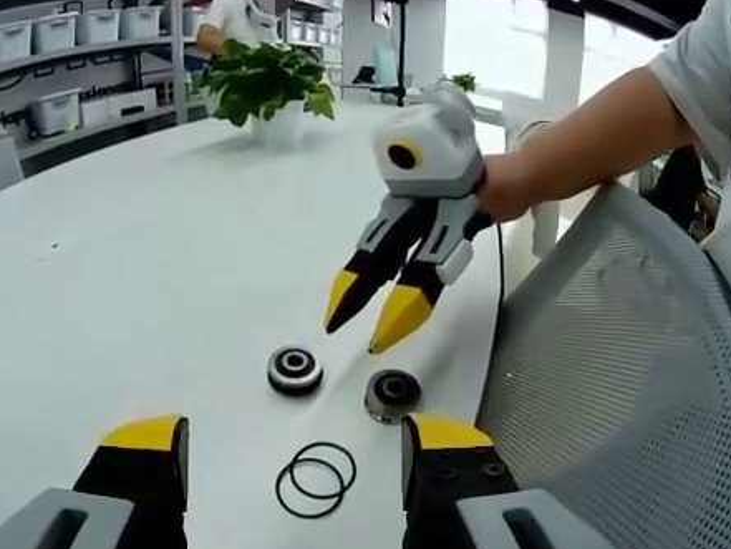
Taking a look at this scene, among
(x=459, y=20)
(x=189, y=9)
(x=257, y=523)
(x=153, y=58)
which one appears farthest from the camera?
(x=459, y=20)

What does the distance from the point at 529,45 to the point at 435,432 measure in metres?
5.799

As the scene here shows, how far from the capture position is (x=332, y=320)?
0.255 metres

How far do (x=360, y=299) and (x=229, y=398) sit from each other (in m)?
0.128

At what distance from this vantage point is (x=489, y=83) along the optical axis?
4538mm

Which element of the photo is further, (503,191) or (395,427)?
(503,191)

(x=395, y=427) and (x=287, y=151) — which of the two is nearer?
(x=395, y=427)

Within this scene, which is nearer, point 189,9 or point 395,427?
point 395,427

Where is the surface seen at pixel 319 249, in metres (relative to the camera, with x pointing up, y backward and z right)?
(0.032, -0.445, -0.059)

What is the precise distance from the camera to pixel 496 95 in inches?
180.94

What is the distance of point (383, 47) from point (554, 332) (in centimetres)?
213.8

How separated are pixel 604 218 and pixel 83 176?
101.2 cm

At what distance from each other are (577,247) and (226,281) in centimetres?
37.8

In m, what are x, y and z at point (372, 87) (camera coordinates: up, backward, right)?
(1.131, -1.927, 0.074)

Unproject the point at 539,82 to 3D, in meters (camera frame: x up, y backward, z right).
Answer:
(2.794, -4.264, 2.754)

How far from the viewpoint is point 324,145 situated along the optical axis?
0.905 meters

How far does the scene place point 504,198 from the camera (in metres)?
0.286

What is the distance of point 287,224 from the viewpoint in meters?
0.492

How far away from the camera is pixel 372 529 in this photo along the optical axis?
0.582ft

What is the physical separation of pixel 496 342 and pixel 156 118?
3.047 metres

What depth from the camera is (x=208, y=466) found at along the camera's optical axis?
0.194m

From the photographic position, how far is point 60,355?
0.767ft

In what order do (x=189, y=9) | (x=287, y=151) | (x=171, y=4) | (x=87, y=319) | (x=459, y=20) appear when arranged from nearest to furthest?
1. (x=87, y=319)
2. (x=287, y=151)
3. (x=171, y=4)
4. (x=189, y=9)
5. (x=459, y=20)
